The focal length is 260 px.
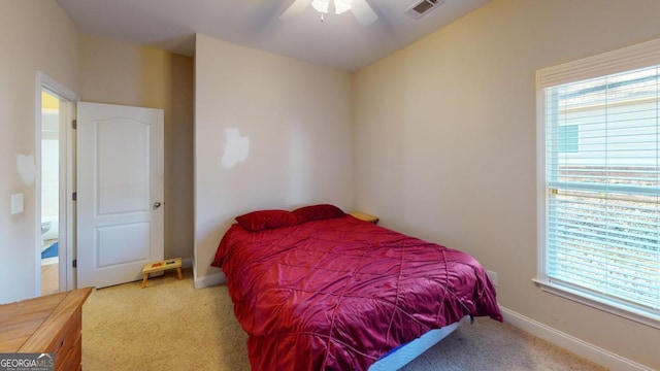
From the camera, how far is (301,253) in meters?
2.08

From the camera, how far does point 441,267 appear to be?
5.71 feet

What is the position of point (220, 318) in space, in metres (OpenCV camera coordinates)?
(-0.96, 1.17, 2.23)

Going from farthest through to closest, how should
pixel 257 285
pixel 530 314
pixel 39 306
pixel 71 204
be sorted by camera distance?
pixel 71 204 > pixel 530 314 > pixel 257 285 > pixel 39 306

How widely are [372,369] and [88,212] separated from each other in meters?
3.20

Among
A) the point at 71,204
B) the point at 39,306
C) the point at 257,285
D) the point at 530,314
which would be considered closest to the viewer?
the point at 39,306

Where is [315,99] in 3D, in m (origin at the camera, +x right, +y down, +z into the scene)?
(-0.21, -1.21, 3.59)

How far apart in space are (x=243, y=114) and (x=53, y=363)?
2591 millimetres

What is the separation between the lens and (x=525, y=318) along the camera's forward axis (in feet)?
6.78

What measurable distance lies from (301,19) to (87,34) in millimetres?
2354

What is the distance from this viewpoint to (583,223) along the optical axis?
5.89 ft

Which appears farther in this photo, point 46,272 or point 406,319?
point 46,272

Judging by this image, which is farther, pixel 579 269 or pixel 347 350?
pixel 579 269

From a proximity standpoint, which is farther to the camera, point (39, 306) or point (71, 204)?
point (71, 204)

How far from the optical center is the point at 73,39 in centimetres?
256

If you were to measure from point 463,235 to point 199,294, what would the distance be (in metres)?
2.75

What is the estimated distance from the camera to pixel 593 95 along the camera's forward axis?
173 centimetres

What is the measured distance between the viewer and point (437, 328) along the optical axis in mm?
1495

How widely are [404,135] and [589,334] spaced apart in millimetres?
2271

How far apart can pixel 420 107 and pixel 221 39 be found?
2.36 m

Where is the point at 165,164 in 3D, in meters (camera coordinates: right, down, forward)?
(-2.05, -0.26, 3.18)

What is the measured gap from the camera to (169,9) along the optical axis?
7.64 feet

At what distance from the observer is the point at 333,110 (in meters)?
3.77
